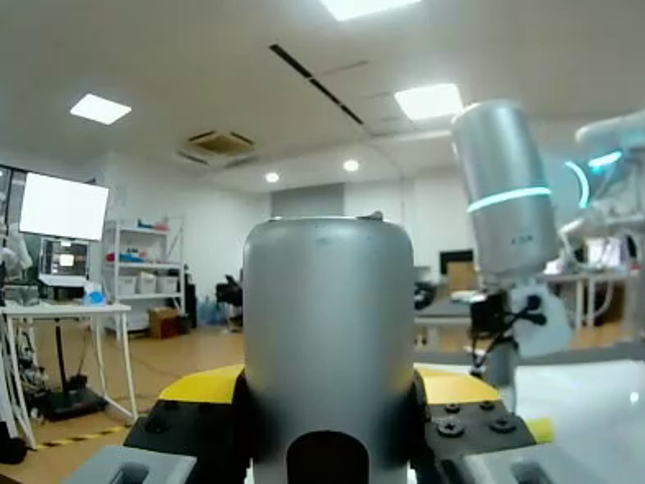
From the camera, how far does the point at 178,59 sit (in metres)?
2.40

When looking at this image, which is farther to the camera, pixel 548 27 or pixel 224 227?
pixel 224 227

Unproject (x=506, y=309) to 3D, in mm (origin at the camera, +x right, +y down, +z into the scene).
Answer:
(186, 71, 316)

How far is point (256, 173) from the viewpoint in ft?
17.35

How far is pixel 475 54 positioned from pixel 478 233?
106.52 inches

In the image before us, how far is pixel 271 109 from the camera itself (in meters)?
3.40

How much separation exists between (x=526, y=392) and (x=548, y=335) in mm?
268

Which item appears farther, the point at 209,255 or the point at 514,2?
the point at 209,255

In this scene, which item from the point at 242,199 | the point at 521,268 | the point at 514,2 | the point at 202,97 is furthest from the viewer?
the point at 242,199

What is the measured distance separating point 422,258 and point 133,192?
4.33m

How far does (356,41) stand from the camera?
2.30 m

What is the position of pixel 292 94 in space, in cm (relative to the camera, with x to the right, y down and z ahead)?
(-29.4, -141.7, 312.9)

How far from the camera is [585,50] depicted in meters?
1.91

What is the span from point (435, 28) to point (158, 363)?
3767 mm

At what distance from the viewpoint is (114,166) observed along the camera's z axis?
4.22 meters

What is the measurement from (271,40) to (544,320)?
260.7 cm

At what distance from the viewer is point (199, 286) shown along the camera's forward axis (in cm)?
521.0

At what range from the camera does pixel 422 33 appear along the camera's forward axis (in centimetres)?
214.4

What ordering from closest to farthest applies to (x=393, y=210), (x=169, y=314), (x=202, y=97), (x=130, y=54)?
(x=130, y=54) → (x=202, y=97) → (x=169, y=314) → (x=393, y=210)

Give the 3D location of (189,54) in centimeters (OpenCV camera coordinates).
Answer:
(-109.0, -148.4, 236.0)

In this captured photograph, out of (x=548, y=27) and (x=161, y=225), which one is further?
(x=161, y=225)

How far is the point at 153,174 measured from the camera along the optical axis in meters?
4.73

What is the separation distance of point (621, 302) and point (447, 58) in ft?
13.14
